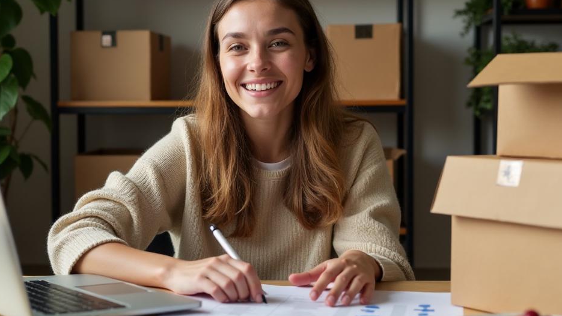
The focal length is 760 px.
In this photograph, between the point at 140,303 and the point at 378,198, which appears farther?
the point at 378,198

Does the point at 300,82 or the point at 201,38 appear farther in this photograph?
the point at 201,38

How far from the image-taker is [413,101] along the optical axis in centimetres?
330

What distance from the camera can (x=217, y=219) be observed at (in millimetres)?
1517

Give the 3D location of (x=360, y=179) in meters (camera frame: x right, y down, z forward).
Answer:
(0.16, 0.04, 1.53)

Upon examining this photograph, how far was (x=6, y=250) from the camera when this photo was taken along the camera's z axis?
33.4 inches

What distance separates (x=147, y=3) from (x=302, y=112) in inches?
74.1

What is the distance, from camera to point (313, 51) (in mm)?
1666

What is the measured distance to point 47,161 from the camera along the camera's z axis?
3.32 m

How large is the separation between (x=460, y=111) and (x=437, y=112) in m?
0.10

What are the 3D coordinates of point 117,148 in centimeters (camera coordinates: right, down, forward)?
(-72, -4, 332)

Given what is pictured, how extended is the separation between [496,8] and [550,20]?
1.41 ft

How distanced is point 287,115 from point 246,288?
0.67m

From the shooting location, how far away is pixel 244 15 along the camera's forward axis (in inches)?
60.2

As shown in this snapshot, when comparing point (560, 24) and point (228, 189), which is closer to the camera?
point (228, 189)

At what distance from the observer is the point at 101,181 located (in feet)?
9.44

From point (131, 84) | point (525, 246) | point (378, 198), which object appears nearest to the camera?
point (525, 246)

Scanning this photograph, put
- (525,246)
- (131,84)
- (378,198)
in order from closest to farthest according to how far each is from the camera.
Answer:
(525,246) < (378,198) < (131,84)

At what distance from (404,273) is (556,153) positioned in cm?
40

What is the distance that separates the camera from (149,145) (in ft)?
11.0

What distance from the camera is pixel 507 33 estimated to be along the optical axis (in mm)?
3318

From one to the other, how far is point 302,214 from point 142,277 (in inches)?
17.9

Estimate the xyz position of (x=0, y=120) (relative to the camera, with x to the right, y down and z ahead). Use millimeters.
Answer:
(-933, -125, 2508)
